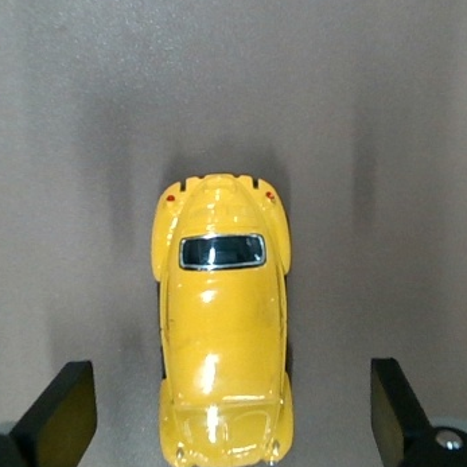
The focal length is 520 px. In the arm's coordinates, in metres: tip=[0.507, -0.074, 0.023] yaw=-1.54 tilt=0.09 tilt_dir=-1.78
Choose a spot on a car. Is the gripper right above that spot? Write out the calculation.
Car: at (222, 319)
Spot straight below the gripper: (233, 367)
Gap right in the picture ≈ -0.003 m
Gap up in the picture ≈ 0.016 m
Picture right, in the arm's axes = (cos(yaw), sin(yaw)) = (cos(-1.54), sin(-1.54)) = (0.031, -1.000)
Picture up, in the arm's axes = (-sin(yaw), cos(yaw)) = (1.000, 0.031)
Move = gap right × picture right + gap up × picture up = -0.003 × (0.031, -1.000) + 0.016 × (1.000, 0.031) = (0.016, 0.003) m
New position = tip + move = (0.507, -0.074) + (0.016, 0.003) = (0.523, -0.071) m
Distance to move = √(0.016² + 0.003²) = 0.016 m
Lined up (within 0.02 m)? 0.016 < 0.02, so yes
